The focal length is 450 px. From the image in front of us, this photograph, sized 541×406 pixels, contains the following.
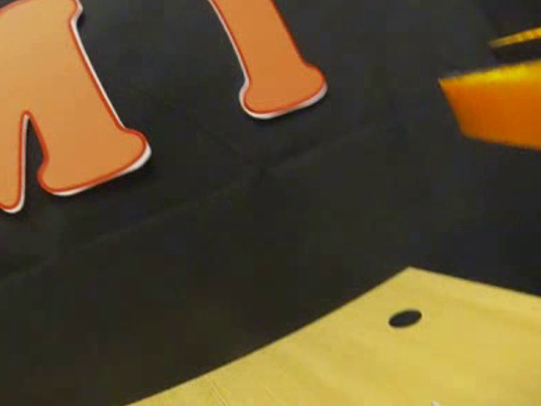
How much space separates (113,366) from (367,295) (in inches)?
19.29

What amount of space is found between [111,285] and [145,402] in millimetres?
242

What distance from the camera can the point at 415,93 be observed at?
83.8 cm

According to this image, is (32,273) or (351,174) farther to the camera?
(351,174)

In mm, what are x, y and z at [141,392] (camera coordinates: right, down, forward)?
(-194, 357, 654)

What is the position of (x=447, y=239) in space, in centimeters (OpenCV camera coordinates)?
(39.1, 7.2, 90.9)

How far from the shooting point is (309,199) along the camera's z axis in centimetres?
74.2

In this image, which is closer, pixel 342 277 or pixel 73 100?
pixel 73 100

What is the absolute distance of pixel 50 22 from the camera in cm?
54.4

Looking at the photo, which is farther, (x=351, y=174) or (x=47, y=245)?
(x=351, y=174)

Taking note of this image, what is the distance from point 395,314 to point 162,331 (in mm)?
403

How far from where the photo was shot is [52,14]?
1.787 feet

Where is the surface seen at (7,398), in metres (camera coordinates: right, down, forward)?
(-0.391, 0.356, 0.546)

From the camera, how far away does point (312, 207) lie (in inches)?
29.39

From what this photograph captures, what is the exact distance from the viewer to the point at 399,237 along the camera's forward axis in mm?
843

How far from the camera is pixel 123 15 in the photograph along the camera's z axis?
0.595m

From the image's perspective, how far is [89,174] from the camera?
586 millimetres

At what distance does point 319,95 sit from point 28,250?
0.541 meters

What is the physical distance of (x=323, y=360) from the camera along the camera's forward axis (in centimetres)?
66.1

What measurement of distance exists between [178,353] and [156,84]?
1.582 feet

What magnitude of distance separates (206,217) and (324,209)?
209 millimetres
